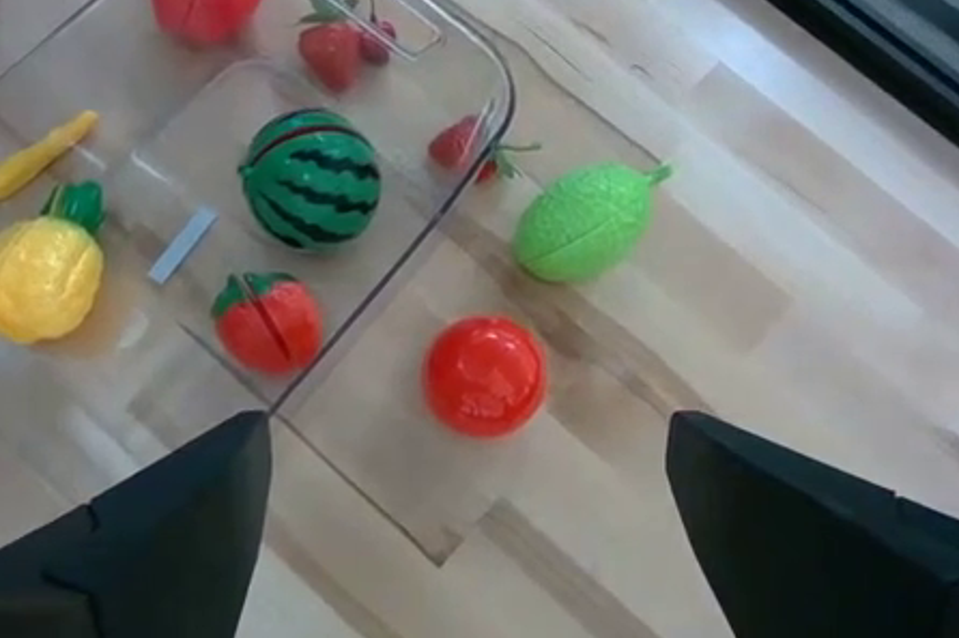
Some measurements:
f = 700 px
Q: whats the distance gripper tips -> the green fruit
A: About 22.1 centimetres from the green fruit.
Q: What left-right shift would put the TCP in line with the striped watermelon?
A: Looks like 6.0 centimetres to the left.
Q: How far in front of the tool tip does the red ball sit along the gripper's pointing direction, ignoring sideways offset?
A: 17.4 centimetres from the fingertips.
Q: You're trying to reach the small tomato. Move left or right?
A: left
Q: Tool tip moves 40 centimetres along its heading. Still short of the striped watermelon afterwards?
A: No.
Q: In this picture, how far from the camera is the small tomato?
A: 29.7 centimetres.
